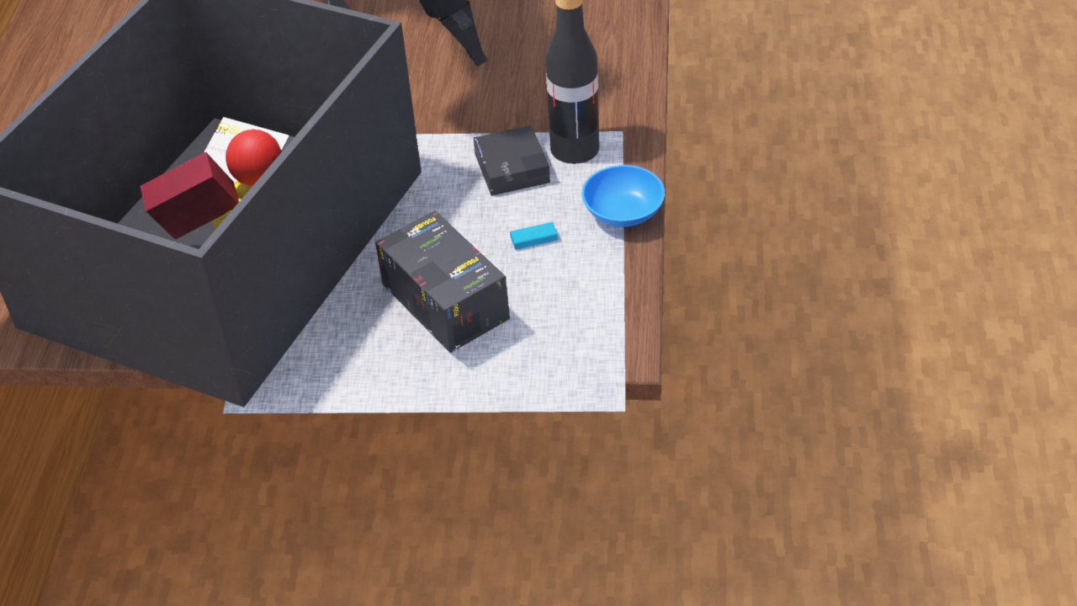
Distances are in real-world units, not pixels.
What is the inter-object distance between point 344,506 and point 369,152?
79.9cm

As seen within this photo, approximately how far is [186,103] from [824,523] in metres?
1.105

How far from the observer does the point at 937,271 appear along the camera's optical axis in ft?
8.669

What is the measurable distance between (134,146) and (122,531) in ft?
2.515

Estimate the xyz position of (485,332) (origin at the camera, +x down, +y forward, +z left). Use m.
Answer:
(0.031, 1.674, 0.058)

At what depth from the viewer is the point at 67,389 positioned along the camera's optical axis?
2.354 meters

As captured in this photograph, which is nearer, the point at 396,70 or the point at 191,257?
the point at 191,257

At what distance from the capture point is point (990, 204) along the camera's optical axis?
2.752m

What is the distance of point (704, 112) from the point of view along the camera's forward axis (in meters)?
2.965

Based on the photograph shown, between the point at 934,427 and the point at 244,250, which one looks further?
the point at 934,427

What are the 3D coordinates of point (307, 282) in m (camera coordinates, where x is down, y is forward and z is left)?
(-0.022, 1.672, 0.250)

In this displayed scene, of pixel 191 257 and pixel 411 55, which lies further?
pixel 411 55

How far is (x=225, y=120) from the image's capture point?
6.040 feet

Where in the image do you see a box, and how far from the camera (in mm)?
[443, 280], 1639 mm

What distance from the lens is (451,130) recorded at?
6.290 ft

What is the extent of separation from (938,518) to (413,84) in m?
1.010

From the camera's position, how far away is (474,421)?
2460 millimetres

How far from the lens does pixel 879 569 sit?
7.326 feet
